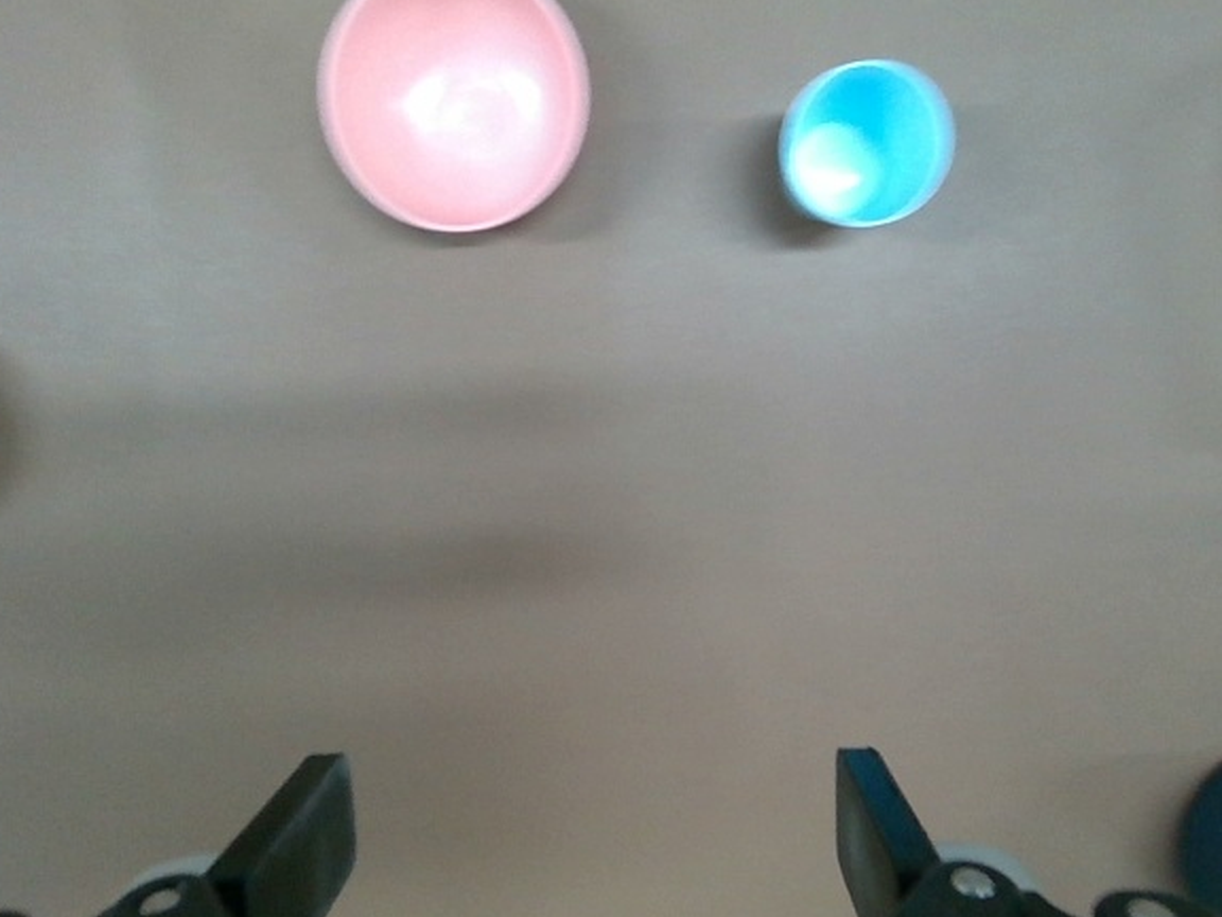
> For my lab report, what is the width of the blue bowl at [866, 139]?
A) 17.1cm B) 2.0cm C) 8.4cm D) 4.1cm
C)
